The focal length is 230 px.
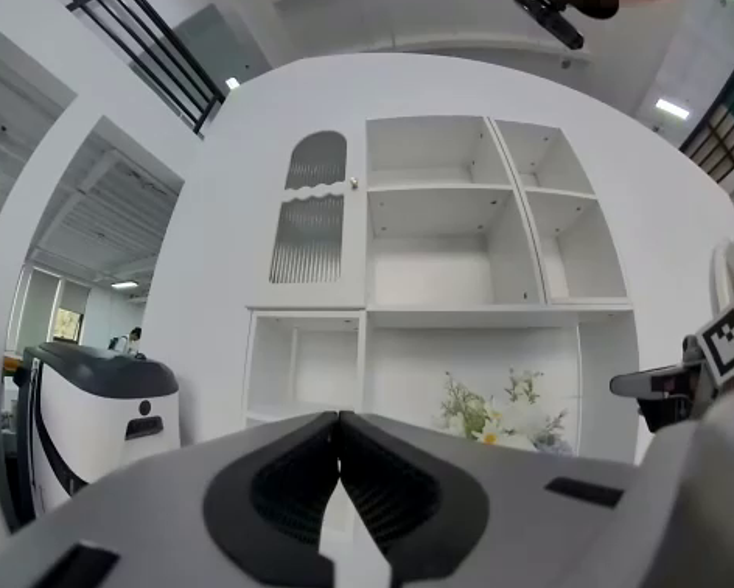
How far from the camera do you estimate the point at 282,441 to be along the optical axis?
0.241 ft

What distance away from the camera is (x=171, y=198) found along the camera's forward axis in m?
1.672

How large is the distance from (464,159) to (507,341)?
65.7 cm

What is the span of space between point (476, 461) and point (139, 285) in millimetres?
5289

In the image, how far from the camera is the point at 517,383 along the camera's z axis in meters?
0.287

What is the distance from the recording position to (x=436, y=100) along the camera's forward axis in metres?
1.035

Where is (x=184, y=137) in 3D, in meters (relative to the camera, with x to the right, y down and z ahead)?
(-1.312, -1.200, 1.247)

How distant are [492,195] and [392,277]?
1.228 feet

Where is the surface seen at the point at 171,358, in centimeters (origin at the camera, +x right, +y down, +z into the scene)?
(-93.9, 31.5, 88.2)

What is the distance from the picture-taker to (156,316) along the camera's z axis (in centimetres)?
98.0

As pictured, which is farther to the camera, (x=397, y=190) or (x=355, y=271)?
(x=397, y=190)

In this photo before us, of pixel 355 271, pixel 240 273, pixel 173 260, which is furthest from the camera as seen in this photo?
pixel 173 260

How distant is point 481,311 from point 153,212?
2.946 m

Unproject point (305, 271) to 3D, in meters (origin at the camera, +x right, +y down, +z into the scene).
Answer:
(-0.140, -0.053, 0.523)

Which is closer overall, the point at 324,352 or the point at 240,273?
the point at 324,352

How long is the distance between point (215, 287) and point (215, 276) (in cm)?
5.7

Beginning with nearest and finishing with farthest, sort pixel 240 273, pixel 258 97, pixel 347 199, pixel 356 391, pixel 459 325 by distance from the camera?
1. pixel 356 391
2. pixel 347 199
3. pixel 459 325
4. pixel 240 273
5. pixel 258 97

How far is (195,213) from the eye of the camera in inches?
44.70

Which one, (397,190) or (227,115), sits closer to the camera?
(397,190)

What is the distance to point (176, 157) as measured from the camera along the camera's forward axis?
3.974 ft

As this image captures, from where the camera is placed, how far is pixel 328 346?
2.471 feet

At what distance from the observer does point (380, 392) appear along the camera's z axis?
2.325ft

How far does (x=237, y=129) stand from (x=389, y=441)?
1.965m
